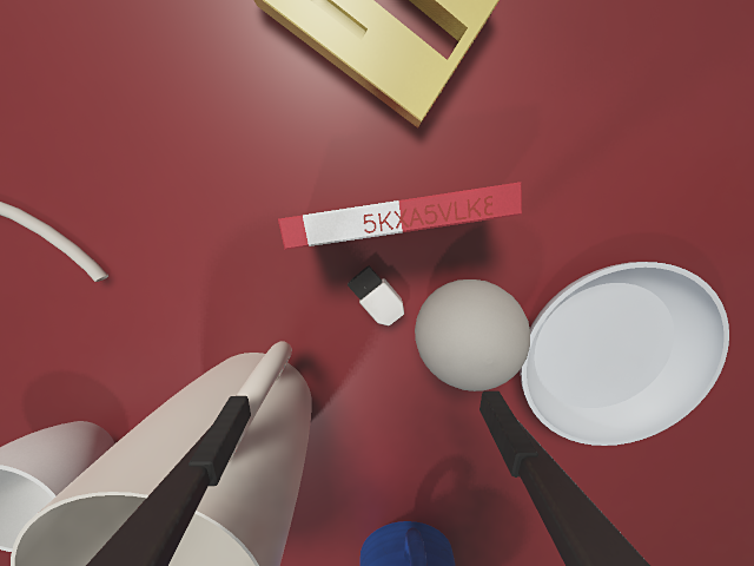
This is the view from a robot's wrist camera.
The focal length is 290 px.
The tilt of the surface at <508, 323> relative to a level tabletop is 38°.
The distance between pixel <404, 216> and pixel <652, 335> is 181 millimeters.
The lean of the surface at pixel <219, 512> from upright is 0°.
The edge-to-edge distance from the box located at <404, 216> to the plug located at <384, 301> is 20 millimeters.
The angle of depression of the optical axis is 75°.
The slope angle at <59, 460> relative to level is 84°.
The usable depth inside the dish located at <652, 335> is 15 millimeters.
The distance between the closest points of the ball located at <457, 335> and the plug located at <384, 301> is 10 millimeters.
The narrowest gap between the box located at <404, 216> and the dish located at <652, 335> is 59 millimeters.
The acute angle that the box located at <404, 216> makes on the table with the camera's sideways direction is 8°.
